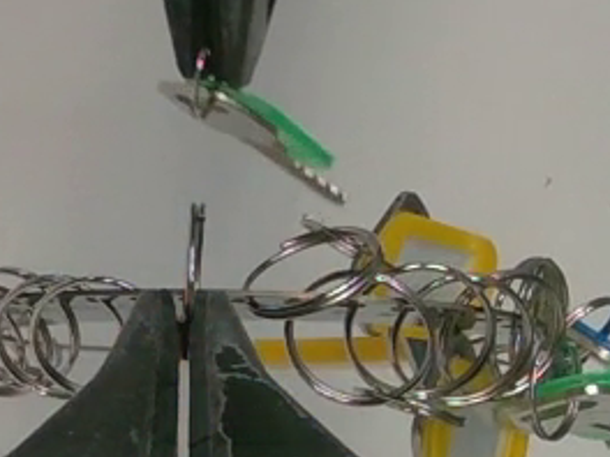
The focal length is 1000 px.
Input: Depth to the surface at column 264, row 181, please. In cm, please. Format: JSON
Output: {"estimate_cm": 46.1}
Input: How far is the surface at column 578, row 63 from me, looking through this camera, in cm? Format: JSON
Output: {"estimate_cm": 41.5}
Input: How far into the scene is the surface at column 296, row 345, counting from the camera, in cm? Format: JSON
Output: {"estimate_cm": 16.5}
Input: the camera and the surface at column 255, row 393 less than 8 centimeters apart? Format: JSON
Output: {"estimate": false}
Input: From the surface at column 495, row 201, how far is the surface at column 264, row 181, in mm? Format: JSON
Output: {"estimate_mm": 108}
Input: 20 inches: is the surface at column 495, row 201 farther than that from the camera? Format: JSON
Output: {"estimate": false}
